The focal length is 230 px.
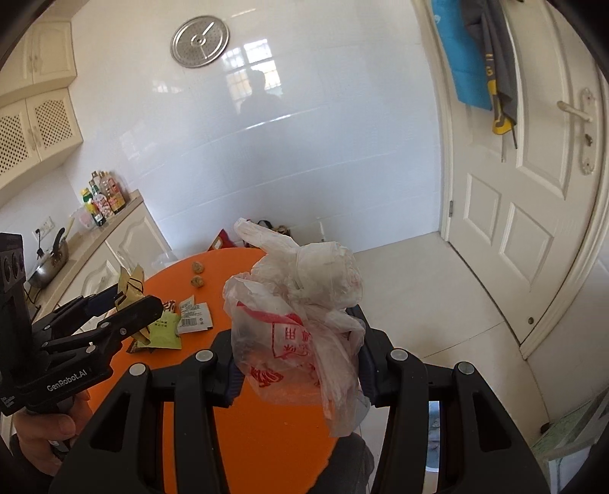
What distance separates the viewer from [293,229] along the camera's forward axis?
4.491 feet

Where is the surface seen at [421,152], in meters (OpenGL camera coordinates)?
(0.692, 0.549, -1.108)

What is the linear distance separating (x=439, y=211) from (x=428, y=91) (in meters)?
0.785

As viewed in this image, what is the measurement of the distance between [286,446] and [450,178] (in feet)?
4.600

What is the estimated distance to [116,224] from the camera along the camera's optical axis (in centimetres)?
92.7

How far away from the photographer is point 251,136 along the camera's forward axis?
3.417 ft

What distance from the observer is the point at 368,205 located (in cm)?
130.1

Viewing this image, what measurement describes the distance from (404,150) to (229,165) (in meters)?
0.943

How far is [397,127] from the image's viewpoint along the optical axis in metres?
1.027

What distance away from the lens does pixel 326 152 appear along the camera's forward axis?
1112 mm

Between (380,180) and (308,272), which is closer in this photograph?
(308,272)

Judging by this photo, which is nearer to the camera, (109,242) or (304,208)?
(109,242)

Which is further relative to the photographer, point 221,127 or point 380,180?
point 380,180

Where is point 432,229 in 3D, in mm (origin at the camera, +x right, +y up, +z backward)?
(922, 140, -1423)

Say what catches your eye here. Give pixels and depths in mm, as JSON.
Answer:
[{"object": "crumpled plastic bag", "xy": [301, 327], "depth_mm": 86}]

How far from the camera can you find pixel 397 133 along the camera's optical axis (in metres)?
1.050

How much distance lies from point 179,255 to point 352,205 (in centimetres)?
100.8

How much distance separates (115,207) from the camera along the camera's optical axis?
1005 millimetres
